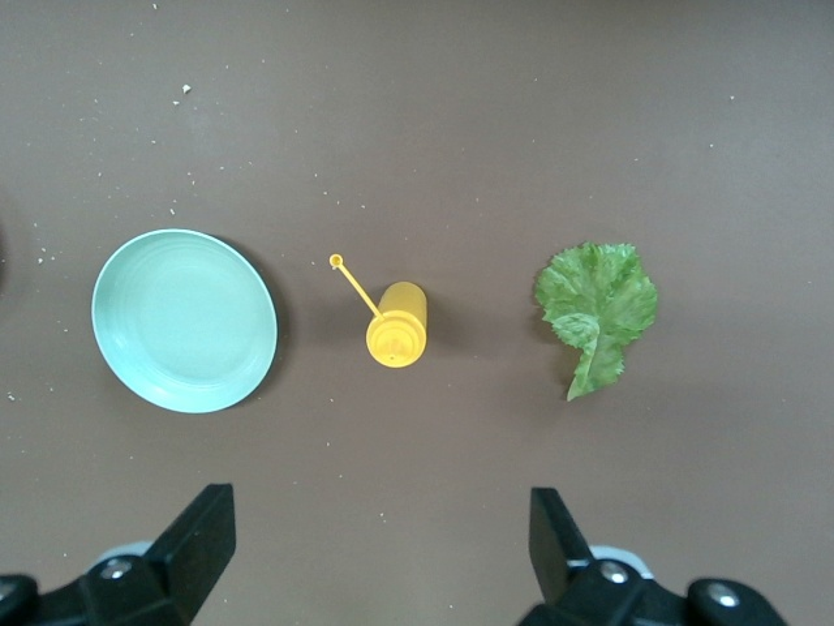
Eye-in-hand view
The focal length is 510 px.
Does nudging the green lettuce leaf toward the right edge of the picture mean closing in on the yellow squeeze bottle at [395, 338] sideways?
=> No.
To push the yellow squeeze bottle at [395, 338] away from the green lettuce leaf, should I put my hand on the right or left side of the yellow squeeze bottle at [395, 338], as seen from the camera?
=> Right.
